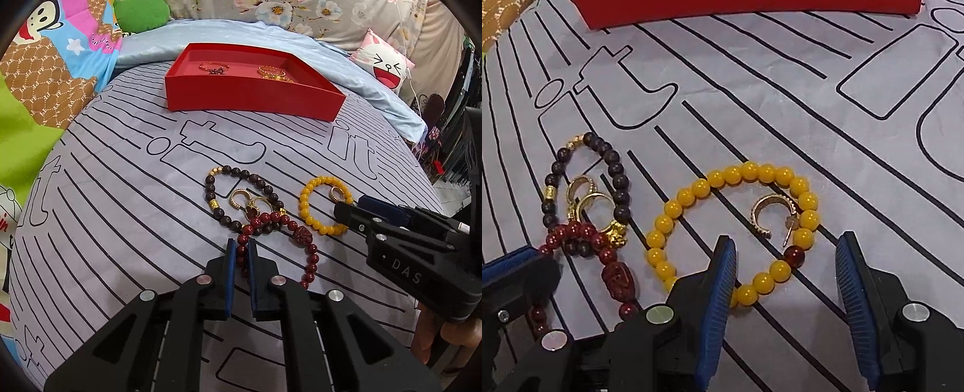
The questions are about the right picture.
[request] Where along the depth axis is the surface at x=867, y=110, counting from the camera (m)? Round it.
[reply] 0.15 m from the camera.
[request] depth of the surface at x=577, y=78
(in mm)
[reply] Its depth is about 221 mm.
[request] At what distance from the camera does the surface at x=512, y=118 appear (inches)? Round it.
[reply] About 9 in from the camera.
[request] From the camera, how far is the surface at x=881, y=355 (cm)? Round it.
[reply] I'd estimate 7 cm.
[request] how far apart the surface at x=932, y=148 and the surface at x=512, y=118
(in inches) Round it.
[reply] approx 10 in
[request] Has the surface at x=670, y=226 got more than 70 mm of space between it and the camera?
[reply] yes
